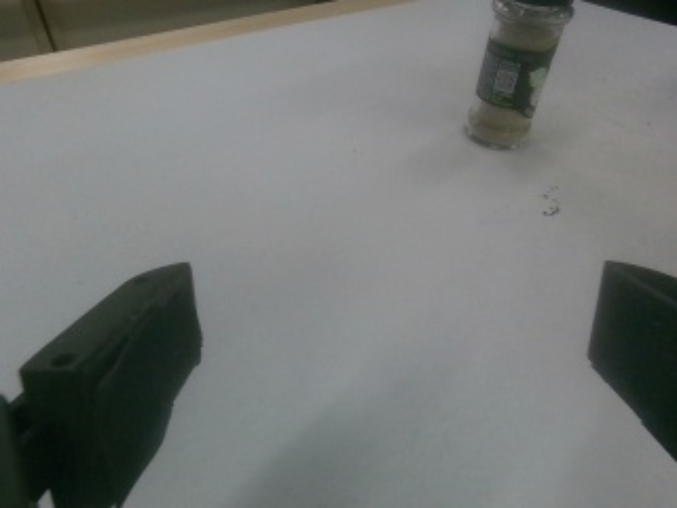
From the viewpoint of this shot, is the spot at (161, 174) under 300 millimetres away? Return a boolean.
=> True
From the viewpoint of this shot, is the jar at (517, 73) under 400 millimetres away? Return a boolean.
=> True
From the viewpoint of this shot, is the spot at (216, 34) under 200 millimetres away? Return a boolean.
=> False
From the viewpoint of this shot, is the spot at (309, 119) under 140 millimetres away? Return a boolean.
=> False
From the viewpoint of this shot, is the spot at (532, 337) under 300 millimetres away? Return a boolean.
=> True
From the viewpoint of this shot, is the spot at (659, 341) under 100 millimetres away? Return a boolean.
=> True
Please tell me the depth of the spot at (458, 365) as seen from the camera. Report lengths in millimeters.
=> 168 millimetres.
